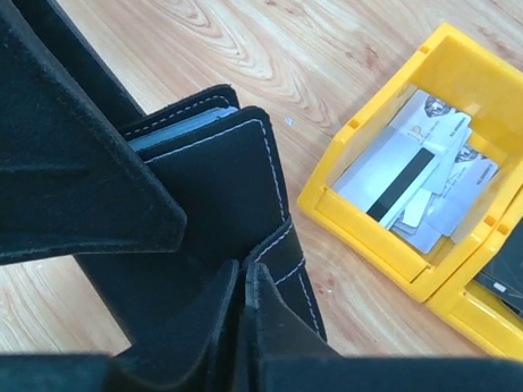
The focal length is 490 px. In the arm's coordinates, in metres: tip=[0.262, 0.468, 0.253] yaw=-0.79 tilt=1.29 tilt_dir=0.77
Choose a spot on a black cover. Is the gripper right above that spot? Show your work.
Black cover: at (214, 165)
Spot straight below the gripper: (245, 365)
Offset right in the picture ≈ -0.009 m
Offset up in the picture ≈ 0.025 m
Picture right, in the arm's axes = (cos(yaw), sin(yaw)) = (cos(-0.79), sin(-0.79)) = (0.704, -0.710)
Picture up, in the arm's axes = (-sin(yaw), cos(yaw)) = (0.710, 0.704)
Move = offset right · picture right + offset up · picture up = -0.009 · (0.704, -0.710) + 0.025 · (0.710, 0.704) = (0.011, 0.024) m
New position = tip + move = (0.262, 0.468) + (0.011, 0.024) = (0.273, 0.492) m
Length of the move = √(0.011² + 0.024²) = 0.026 m
Lined up (within 0.02 m)? 0.026 ≥ 0.02, so no
